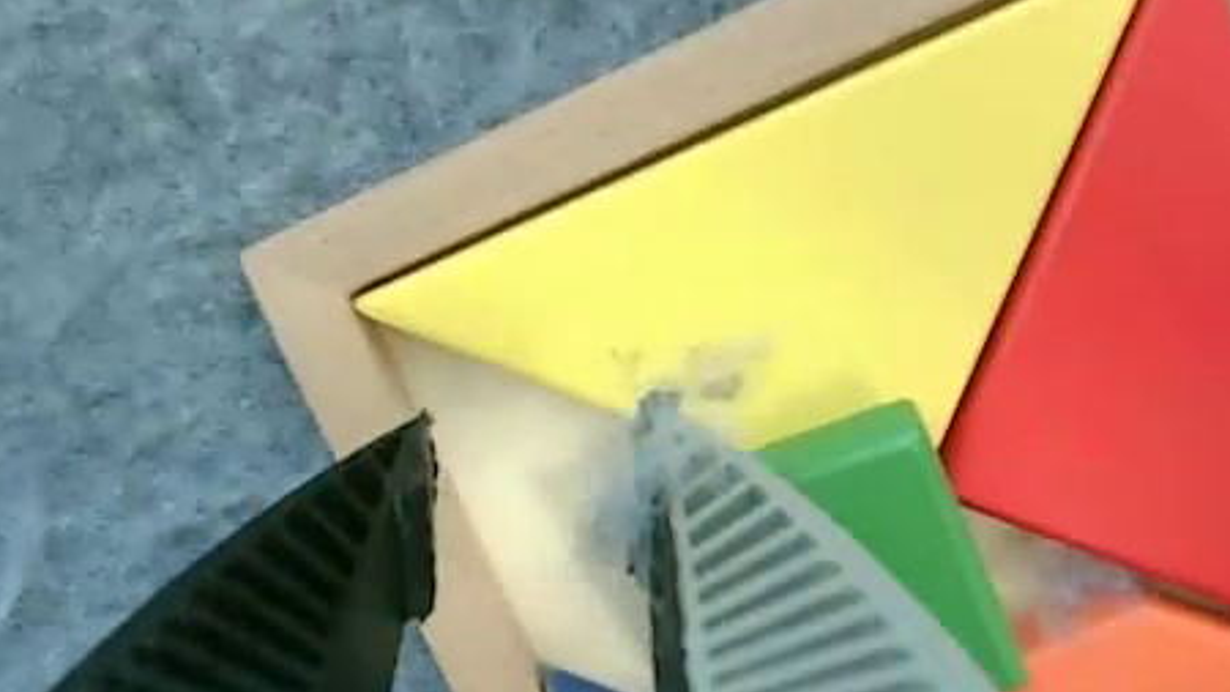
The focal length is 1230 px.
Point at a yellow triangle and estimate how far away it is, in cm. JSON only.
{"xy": [804, 225], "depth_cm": 13.7}
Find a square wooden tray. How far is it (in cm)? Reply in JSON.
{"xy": [722, 72], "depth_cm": 13.6}
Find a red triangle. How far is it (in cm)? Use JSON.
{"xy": [1160, 280], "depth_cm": 13.4}
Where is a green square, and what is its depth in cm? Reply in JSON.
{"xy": [911, 490], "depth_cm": 12.6}
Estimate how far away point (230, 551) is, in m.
0.107
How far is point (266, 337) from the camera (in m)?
0.153
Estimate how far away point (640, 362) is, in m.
0.140
